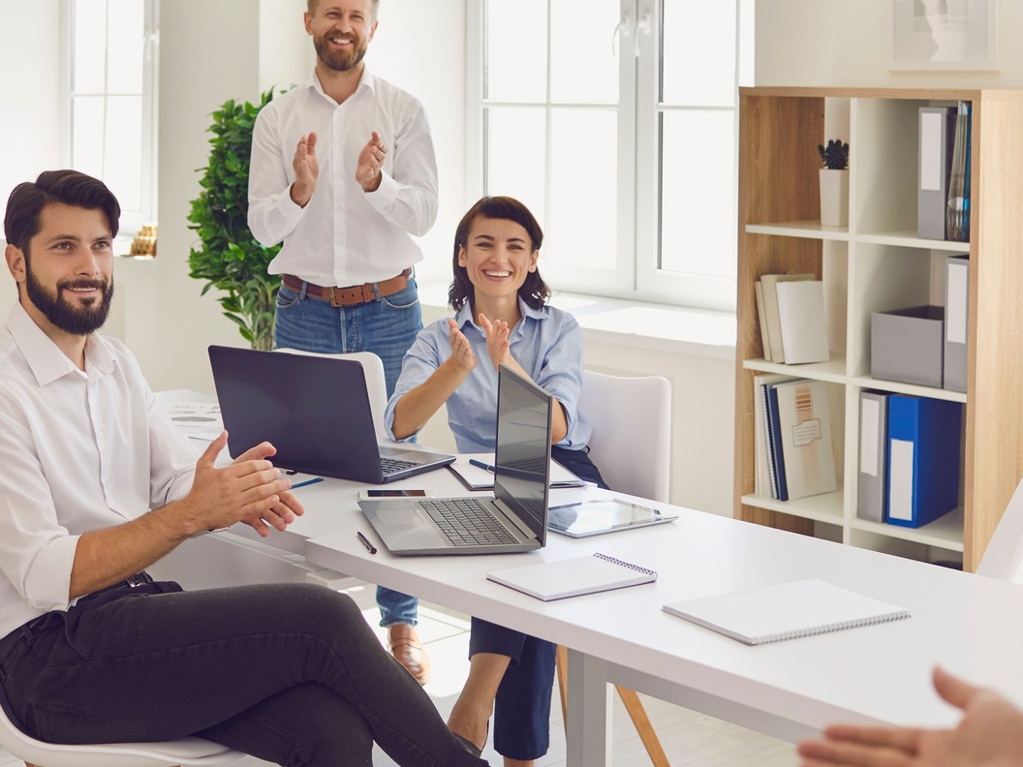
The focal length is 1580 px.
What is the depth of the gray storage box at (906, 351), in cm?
369.9
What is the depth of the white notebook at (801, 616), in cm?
217.8
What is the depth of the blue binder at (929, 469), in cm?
369.7
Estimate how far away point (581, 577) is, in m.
2.35
